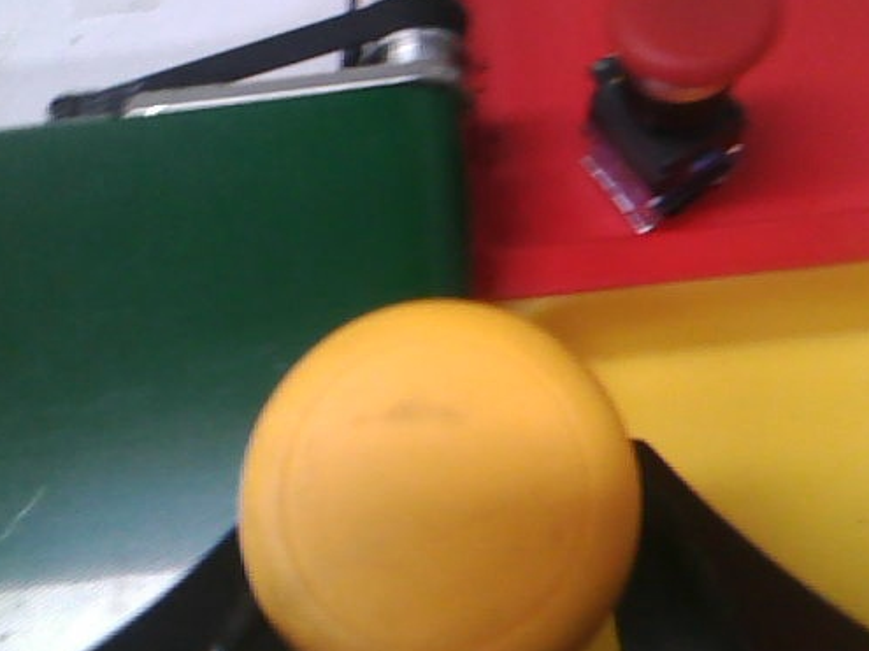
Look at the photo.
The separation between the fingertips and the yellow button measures 4.2cm.
